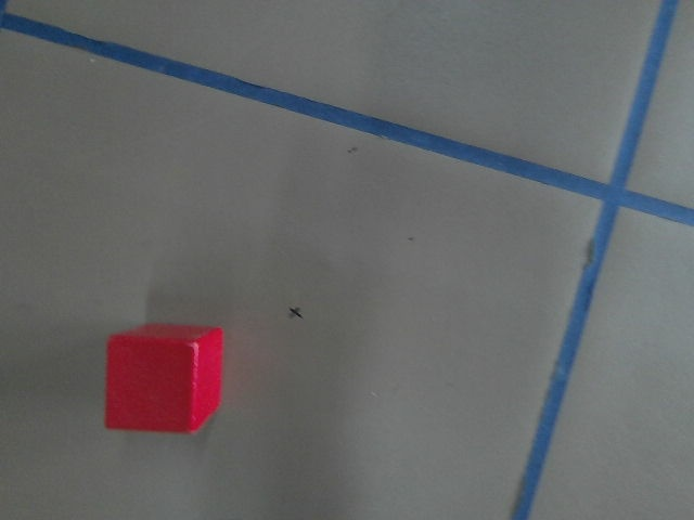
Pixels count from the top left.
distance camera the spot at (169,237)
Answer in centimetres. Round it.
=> 31 cm
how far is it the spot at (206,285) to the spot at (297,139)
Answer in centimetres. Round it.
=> 11 cm
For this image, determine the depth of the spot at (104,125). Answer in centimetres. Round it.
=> 31 cm
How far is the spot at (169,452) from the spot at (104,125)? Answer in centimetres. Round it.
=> 21 cm
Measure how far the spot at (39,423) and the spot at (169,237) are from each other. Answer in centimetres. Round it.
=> 15 cm
